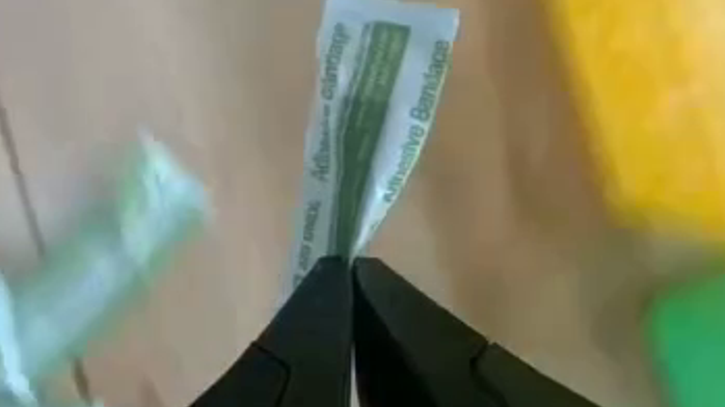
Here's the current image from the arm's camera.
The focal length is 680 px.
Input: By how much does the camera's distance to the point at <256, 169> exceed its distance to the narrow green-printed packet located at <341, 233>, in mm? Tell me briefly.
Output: Around 51 mm deeper.
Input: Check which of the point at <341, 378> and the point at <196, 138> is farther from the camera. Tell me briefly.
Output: The point at <196, 138>.
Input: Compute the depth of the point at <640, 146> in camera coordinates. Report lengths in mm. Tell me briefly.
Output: The depth is 158 mm.
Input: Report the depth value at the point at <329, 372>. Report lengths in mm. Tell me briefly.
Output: The depth is 71 mm.
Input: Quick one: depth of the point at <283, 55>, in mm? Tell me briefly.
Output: 161 mm or so.
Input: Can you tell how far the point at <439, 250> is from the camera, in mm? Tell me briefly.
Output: 170 mm.
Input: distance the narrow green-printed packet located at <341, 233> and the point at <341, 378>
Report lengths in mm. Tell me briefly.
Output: Around 40 mm.
